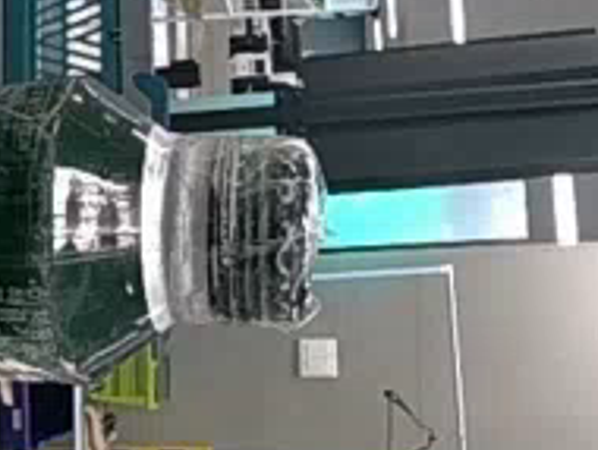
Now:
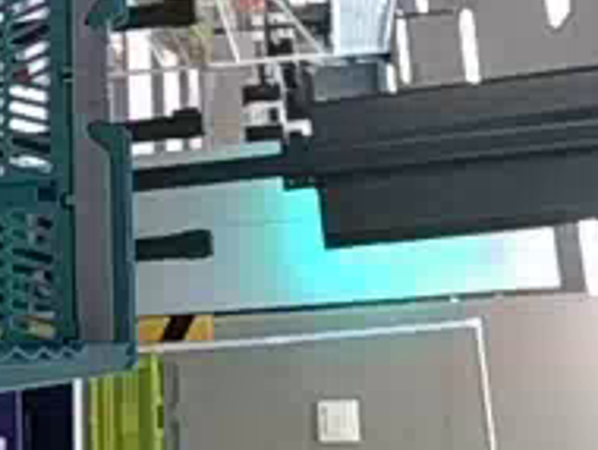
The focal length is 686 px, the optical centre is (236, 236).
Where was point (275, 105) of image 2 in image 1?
[261, 57]
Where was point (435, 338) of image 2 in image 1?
[411, 283]
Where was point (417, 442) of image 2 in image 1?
[390, 377]
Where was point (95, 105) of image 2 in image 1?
[139, 59]
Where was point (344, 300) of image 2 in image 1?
[327, 246]
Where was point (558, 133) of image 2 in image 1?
[530, 94]
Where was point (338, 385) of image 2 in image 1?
[319, 324]
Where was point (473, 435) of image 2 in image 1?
[442, 372]
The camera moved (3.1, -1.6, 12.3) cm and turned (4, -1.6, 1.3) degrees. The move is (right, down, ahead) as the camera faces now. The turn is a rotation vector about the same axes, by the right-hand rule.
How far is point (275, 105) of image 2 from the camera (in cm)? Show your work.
In image 1: (261, 57)
Lens distortion: small
With the camera's turn undone = (261, 57) rotated by (-4, 1.6, -1.3) degrees = (276, 106)
Shift in x = 276 - 275 = 1 px, too small to triangulate
Depth by eye ≈ 841.0 cm
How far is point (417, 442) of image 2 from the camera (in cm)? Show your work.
In image 1: (390, 377)
Lens distortion: small
With the camera's turn undone = (390, 377) rotated by (-4, 1.6, -1.3) degrees = (417, 425)
Shift in y = 425 - 442 = -17 px
Pixels from centre = 425 - 236 = 189 px
Depth = (focal length × move down - pixels from centre × move ahead) / shift = (686 × (-1.6) - 189 × 12.3) / (-17) = (-1097.6 - 2324.7) / (-17) = -3422.3 / (-17) = 201.3 cm
